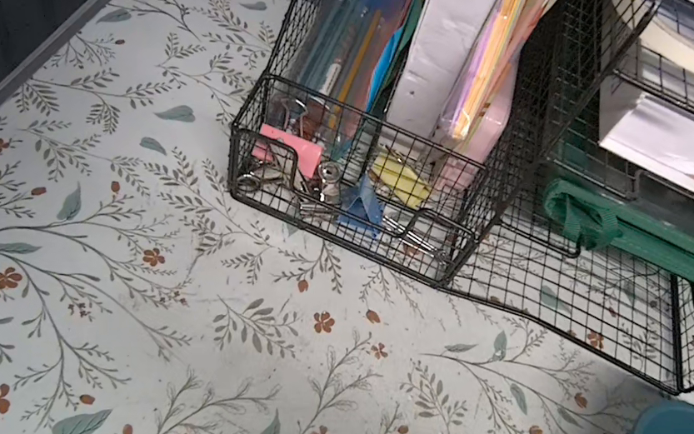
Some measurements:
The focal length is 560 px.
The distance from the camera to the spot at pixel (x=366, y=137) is 497 millimetres.
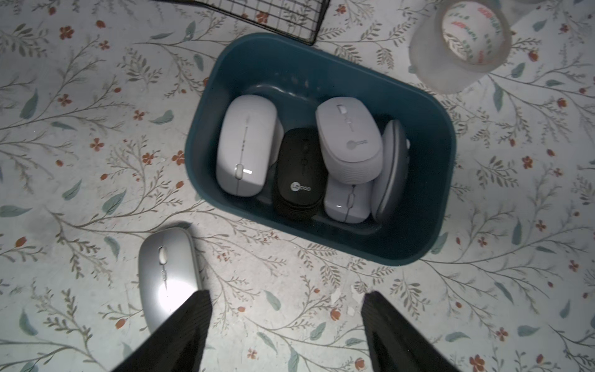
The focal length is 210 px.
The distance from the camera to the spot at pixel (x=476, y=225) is 277 millimetres.
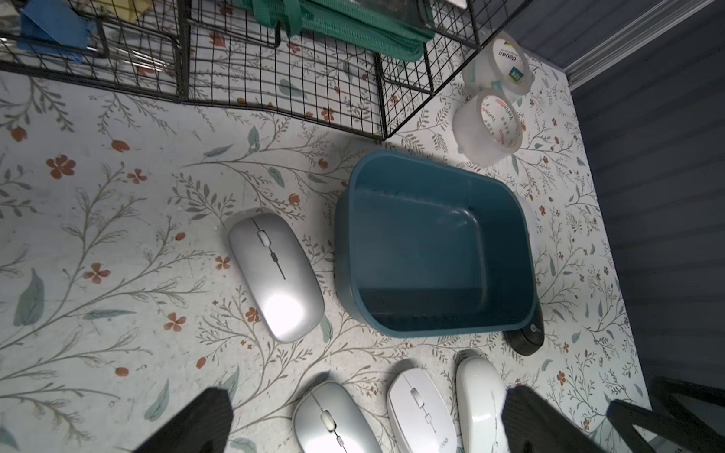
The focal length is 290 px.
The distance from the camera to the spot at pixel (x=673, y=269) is 561 millimetres.
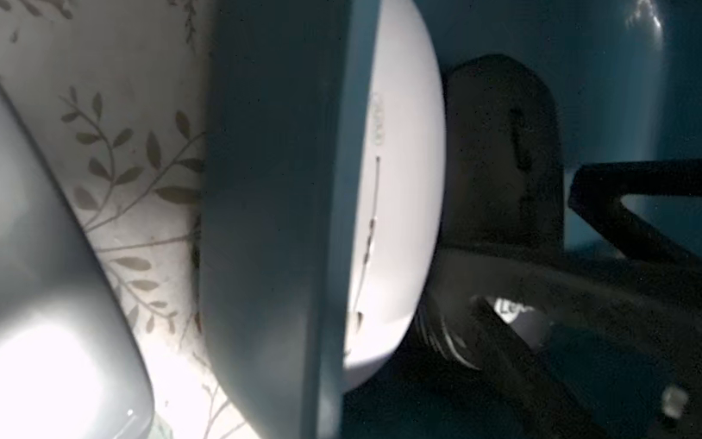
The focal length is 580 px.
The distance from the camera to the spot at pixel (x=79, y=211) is 122 millimetres.
